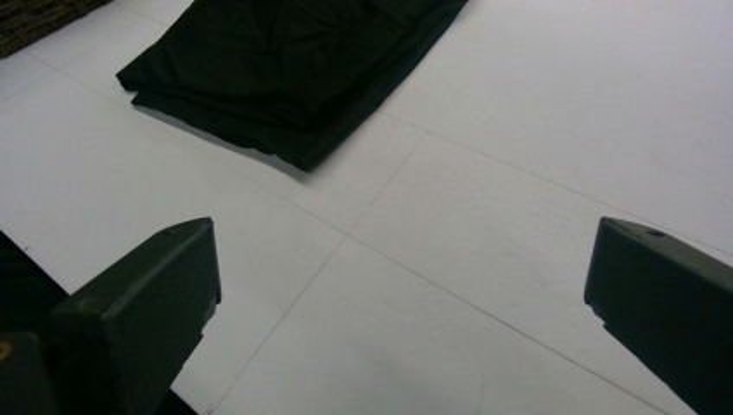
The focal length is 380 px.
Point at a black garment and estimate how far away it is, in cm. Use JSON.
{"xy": [274, 71], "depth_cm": 28.0}
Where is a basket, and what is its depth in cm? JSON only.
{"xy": [31, 18], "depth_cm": 33.0}
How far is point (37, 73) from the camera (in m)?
0.313
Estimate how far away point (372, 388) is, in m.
0.167
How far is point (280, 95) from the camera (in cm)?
25.6
